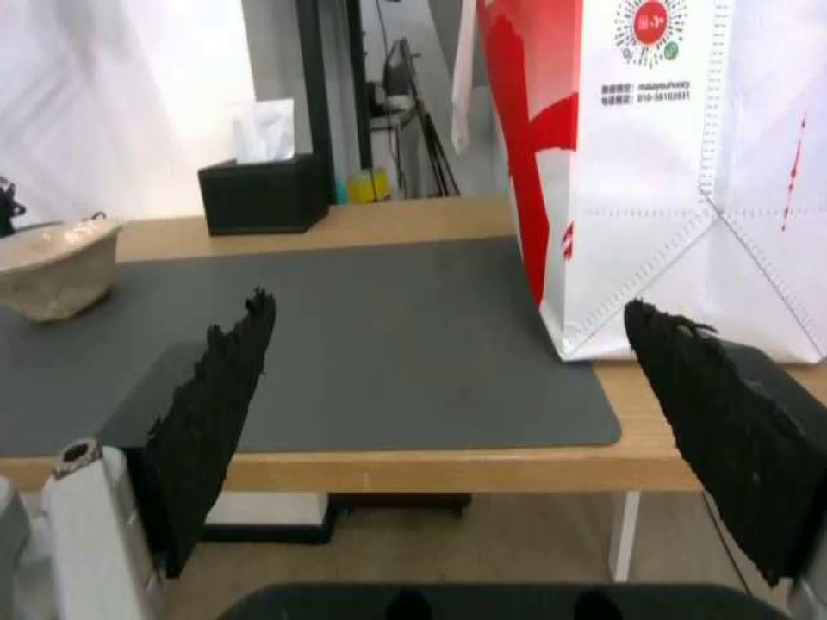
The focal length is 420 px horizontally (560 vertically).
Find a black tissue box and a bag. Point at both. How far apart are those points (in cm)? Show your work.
Black tissue box: pixel (271, 196), depth ≈ 75.7 cm
Bag: pixel (664, 121), depth ≈ 30.2 cm
Difference across the image ≈ 43.9 cm
Depth difference = 75.7 − 30.2 = 45.5 cm
Straight-line distance = √(difference across the image² + depth difference²) = √(43.9² + 45.5²) = 63.2 cm
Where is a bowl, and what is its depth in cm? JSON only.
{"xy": [56, 268], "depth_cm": 48.4}
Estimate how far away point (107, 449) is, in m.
0.07
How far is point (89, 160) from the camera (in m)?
0.97
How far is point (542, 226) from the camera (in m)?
0.36
